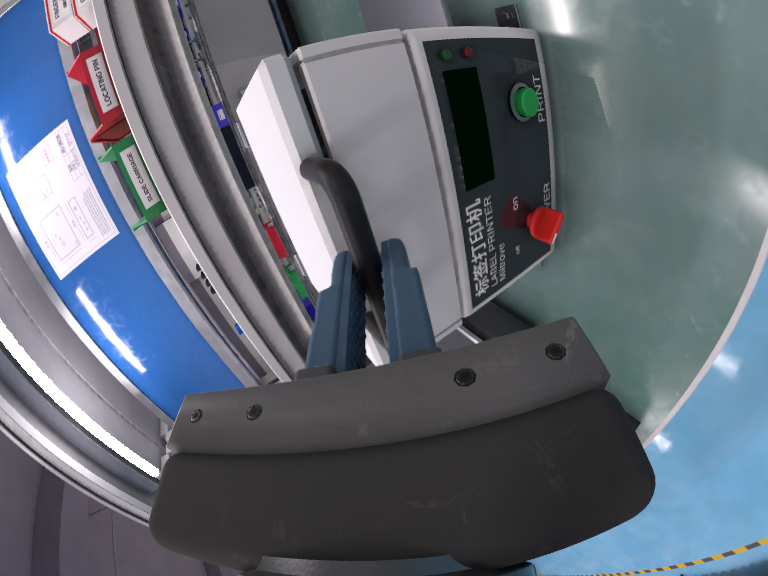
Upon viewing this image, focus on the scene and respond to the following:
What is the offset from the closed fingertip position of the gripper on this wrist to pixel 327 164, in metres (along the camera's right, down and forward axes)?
(-0.016, -0.035, -0.041)

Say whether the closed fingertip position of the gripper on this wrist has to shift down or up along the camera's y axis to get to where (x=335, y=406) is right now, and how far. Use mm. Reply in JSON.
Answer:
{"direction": "down", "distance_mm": 39}

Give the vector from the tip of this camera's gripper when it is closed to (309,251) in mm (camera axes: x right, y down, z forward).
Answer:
(-53, -15, 83)

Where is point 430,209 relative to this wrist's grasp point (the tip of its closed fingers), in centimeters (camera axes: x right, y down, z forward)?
(3.4, -3.5, 3.2)

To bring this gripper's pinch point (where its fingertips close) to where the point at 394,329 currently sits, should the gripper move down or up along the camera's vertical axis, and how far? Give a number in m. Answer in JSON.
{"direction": "down", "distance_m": 0.026}

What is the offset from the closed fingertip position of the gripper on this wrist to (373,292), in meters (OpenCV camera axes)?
(0.001, 0.015, -0.016)

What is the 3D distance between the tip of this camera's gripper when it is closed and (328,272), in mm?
58

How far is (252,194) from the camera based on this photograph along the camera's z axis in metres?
4.924

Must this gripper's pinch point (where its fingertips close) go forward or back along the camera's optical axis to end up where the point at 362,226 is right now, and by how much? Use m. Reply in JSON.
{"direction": "back", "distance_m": 0.034}

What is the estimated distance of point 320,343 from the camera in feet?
0.328

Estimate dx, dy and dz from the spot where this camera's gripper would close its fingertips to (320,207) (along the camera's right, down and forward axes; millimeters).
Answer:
(-26, -27, -3)

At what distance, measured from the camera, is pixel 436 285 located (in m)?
0.216

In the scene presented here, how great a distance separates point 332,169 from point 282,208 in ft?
0.548

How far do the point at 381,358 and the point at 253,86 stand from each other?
19.3cm

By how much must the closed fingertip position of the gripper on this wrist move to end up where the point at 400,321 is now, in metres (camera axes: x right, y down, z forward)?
(0.011, 0.024, -0.056)

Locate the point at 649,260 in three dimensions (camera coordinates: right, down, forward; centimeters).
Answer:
(22.4, -2.3, 19.4)

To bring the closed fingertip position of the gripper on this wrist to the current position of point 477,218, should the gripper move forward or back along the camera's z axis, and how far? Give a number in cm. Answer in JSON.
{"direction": "forward", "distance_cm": 5.5}

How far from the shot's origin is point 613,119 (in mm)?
164

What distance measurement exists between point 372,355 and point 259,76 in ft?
0.621

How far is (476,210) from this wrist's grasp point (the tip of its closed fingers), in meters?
0.096
